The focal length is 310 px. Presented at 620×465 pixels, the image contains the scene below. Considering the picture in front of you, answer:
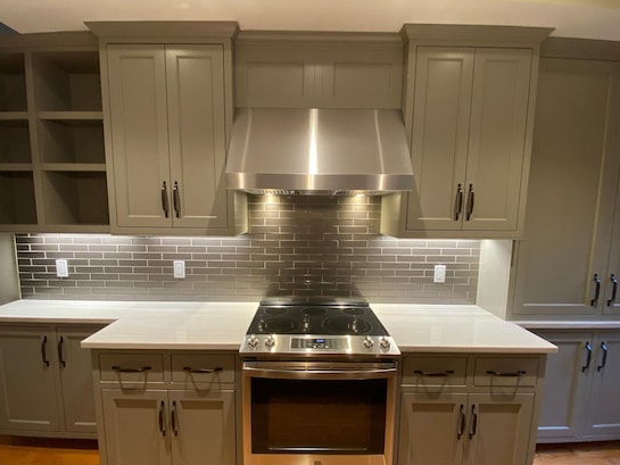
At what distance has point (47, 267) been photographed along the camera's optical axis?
225 cm

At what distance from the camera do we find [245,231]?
2.20 m

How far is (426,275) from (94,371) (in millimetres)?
2191

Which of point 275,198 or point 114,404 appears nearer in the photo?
point 114,404

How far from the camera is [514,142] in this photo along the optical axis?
188 centimetres

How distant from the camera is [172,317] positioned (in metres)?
1.96

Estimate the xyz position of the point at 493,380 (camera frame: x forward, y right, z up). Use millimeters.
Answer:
(1699, 1005, -816)

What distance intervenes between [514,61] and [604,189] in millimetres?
1002

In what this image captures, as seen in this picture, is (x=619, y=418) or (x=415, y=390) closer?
(x=415, y=390)

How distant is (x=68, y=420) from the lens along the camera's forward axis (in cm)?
199

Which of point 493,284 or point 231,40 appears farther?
point 493,284

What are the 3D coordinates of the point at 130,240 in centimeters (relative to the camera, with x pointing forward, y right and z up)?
(224, -133, -6)

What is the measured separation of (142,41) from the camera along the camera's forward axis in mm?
1793

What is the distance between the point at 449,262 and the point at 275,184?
1.48 metres

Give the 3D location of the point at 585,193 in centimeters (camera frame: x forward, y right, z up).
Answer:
(202, 175, 24)

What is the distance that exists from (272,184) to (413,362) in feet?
4.01

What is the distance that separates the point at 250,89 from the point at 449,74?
3.84 ft

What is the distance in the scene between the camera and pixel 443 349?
1.64m

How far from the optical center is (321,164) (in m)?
1.67

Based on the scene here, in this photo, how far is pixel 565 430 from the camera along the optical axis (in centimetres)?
211

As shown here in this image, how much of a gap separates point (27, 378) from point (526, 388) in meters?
3.09
